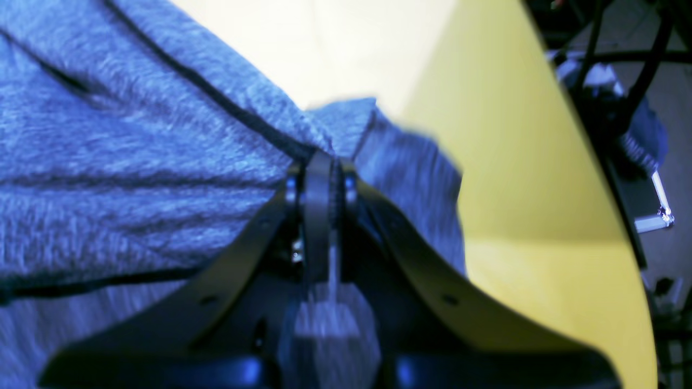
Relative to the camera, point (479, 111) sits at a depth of 7 inches.
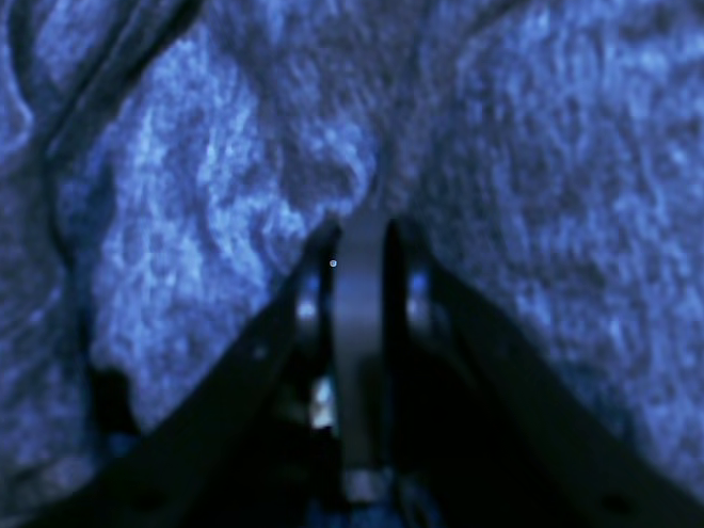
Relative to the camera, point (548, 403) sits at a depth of 3 inches.
